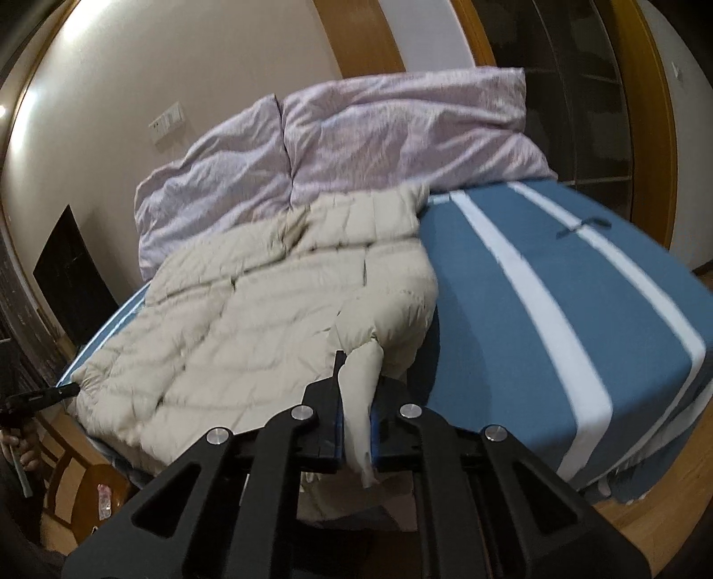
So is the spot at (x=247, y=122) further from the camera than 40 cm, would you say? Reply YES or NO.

YES

